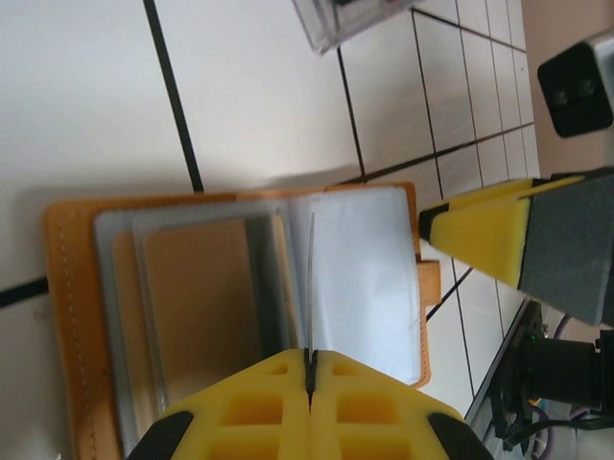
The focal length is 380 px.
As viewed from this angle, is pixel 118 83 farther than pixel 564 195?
No

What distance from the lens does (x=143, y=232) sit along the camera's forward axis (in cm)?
9.9

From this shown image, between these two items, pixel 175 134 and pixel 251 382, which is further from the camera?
pixel 175 134

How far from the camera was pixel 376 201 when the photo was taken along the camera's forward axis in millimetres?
164

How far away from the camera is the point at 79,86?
98mm

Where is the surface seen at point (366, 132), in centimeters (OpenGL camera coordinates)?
(3.3, 5.4, -20.4)

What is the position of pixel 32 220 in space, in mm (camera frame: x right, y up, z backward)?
(-65, 3, -89)

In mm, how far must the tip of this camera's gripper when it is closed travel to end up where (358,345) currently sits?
64

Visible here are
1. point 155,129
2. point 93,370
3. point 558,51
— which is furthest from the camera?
point 558,51

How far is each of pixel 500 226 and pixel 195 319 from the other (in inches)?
4.64

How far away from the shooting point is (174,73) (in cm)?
11.9

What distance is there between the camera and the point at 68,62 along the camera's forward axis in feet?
0.318

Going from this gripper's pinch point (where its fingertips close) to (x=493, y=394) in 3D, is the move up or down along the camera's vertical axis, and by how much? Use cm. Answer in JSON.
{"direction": "down", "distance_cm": 11.2}

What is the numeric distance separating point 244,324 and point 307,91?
10.6 cm

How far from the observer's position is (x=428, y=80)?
0.270 meters

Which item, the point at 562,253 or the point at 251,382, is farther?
the point at 562,253

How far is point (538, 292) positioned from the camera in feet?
0.477

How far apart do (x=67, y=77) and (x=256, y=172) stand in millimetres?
66

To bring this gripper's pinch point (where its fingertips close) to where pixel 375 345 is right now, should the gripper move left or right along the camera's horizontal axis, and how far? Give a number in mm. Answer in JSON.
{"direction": "right", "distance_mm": 28}

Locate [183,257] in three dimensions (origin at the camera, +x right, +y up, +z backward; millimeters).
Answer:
(-34, -7, -106)

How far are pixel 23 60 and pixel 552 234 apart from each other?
0.571 feet

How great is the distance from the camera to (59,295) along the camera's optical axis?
86 mm

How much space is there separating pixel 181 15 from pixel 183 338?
0.102m

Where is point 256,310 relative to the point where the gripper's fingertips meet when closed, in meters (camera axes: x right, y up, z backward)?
(-0.017, 0.009, -0.030)

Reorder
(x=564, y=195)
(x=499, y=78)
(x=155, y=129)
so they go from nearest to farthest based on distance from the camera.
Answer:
(x=155, y=129), (x=564, y=195), (x=499, y=78)

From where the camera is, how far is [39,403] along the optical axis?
0.089 m

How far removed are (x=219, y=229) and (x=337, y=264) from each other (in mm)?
53
